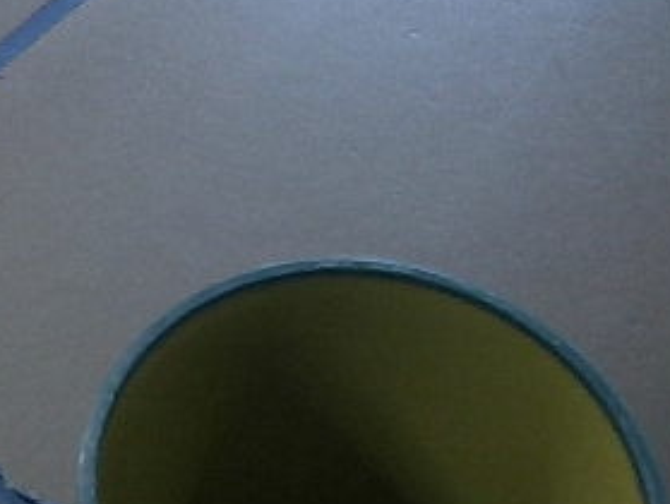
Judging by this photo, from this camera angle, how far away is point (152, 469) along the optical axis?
18.8 cm

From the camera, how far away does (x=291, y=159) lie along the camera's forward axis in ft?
1.142

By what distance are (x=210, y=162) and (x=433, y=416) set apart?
0.540ft

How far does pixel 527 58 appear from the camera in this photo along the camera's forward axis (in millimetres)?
403

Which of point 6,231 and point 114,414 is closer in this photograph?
point 114,414

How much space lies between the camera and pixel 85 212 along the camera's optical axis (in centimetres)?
31.9

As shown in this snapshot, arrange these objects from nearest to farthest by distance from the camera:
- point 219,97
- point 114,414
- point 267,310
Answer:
point 114,414, point 267,310, point 219,97

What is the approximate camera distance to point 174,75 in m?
0.370

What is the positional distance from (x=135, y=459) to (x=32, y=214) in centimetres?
15.3

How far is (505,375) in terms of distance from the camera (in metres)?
0.186

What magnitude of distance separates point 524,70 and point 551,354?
23.6 cm

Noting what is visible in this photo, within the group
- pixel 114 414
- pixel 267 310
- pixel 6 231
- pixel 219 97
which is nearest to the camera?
pixel 114 414

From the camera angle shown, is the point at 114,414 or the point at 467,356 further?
the point at 467,356

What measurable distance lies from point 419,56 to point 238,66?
0.064m

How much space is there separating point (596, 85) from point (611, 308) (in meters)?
0.105

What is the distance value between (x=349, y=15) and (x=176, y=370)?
25.5cm

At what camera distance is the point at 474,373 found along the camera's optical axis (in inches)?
7.47

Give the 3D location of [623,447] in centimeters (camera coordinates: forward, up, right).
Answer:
(16.9, -2.9, 4.2)

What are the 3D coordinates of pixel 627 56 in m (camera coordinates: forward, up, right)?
(0.412, 0.069, 0.102)

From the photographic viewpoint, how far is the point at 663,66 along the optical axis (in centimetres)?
41.0

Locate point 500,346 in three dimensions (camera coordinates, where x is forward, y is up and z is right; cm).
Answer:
(18.4, -1.5, 2.6)

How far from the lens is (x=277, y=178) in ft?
1.119
